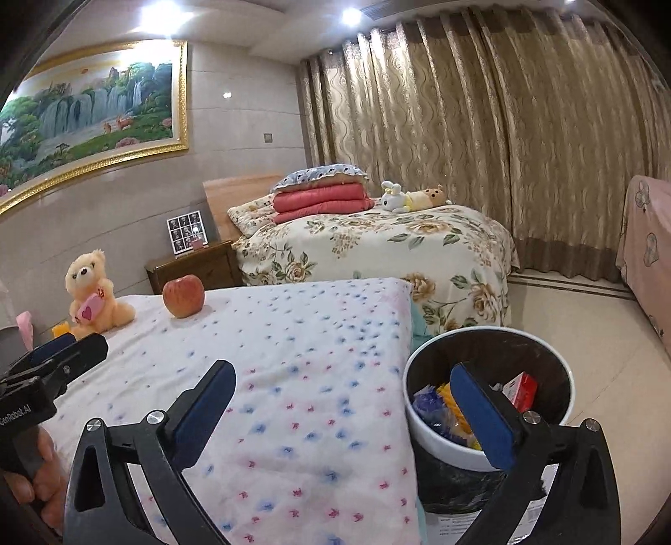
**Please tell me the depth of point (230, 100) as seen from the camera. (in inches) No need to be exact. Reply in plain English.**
Seen from the camera, point (230, 100) lies at a depth of 62 inches.

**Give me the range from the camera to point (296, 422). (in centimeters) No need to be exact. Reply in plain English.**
Point (296, 422) appears at a camera distance of 20 centimeters.

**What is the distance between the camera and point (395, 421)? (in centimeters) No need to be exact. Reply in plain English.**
The z-distance from the camera to point (395, 421) is 19 centimeters.

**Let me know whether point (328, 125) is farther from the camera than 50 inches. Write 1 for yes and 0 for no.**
1

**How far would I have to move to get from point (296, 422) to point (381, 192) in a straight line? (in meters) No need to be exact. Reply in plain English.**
The Euclidean distance from point (296, 422) to point (381, 192) measures 2.11 meters.

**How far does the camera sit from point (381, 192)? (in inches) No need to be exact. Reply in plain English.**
Looking through the camera, point (381, 192) is about 81 inches away.

